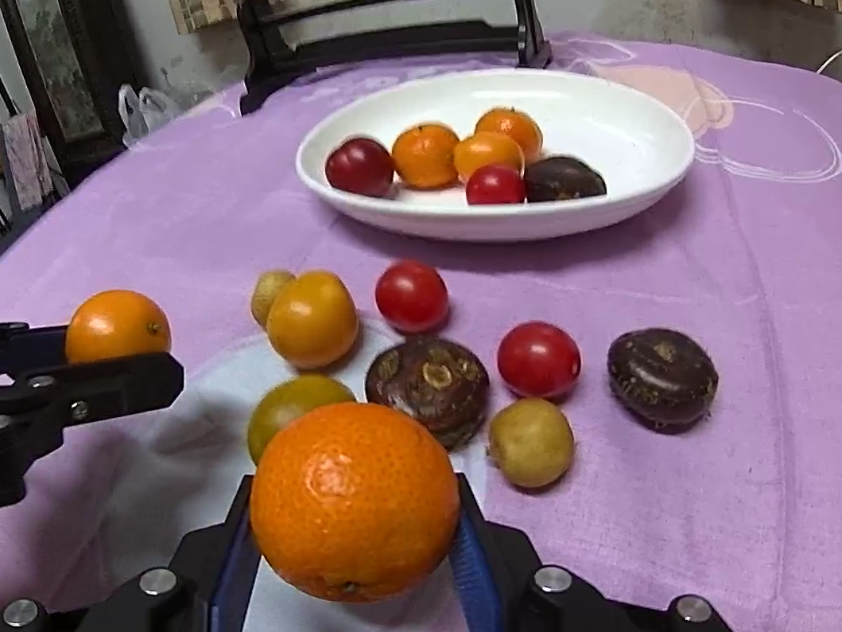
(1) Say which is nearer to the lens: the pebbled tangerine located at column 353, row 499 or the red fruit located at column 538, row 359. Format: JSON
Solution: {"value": "pebbled tangerine"}
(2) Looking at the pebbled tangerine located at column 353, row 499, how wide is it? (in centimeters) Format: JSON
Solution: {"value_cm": 4.2}
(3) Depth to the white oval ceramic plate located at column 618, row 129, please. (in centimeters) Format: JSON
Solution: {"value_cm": 28.3}
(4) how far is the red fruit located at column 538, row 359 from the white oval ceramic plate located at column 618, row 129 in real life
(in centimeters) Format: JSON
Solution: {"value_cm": 24.4}
